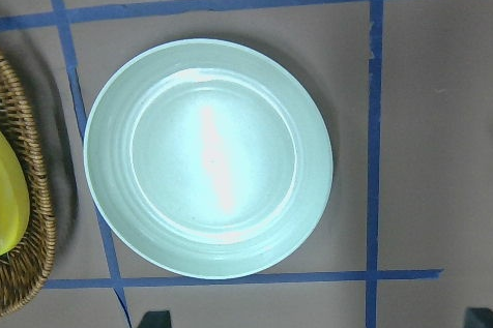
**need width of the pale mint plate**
Roughly 0.196 m.

